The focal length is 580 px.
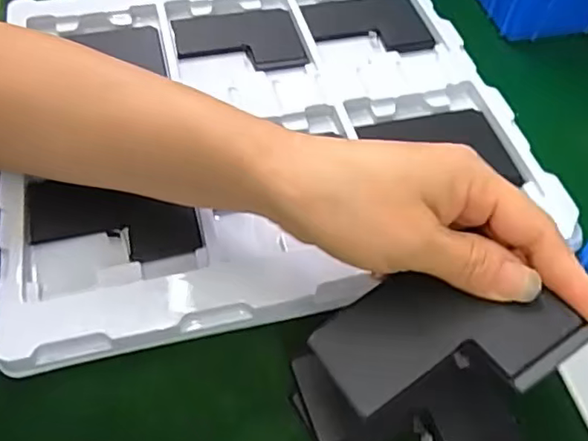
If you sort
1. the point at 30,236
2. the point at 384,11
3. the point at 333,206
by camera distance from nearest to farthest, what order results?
the point at 333,206 < the point at 30,236 < the point at 384,11

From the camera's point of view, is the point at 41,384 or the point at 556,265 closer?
the point at 556,265

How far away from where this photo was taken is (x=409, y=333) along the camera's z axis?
24.3 cm

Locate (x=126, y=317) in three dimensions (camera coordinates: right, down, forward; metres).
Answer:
(-0.083, 0.047, 0.289)

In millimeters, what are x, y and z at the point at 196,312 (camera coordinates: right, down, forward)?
(-49, 45, 294)

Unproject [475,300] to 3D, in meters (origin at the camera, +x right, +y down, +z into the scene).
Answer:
(0.073, 0.031, 0.241)

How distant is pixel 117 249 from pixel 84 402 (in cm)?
7.9

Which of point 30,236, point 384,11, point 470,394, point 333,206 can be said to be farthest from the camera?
point 384,11

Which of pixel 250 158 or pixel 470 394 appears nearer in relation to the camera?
pixel 250 158

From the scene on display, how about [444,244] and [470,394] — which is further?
[470,394]

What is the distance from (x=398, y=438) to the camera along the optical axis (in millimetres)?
276

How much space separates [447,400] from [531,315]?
2.56 inches

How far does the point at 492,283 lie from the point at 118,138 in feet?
0.57

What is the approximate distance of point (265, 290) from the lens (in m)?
0.30

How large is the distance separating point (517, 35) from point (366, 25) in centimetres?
12.0

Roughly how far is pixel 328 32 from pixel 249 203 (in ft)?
0.76

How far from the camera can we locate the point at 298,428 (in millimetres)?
283

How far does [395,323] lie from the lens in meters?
0.25

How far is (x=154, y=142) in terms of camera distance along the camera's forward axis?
256 millimetres

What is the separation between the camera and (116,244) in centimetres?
31.8

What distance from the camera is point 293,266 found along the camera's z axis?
31.0cm

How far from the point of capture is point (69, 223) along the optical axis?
0.32 meters

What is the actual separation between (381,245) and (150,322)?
0.13 meters
